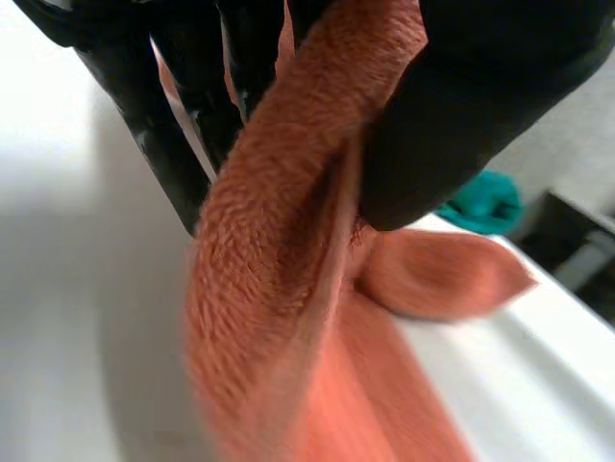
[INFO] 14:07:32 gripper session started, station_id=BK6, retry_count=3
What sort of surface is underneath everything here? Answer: Things are on a smooth, pale white or grey surface.
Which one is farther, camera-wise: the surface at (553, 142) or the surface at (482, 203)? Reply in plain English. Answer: The surface at (553, 142), by depth.
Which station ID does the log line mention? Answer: BK6
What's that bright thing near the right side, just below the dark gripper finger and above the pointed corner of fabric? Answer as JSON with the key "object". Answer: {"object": "a crumpled teal item that looks like cloth"}
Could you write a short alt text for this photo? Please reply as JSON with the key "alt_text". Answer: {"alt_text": "Close-up of black gripper fingers holding a fuzzy orange cloth above a pale surface"}
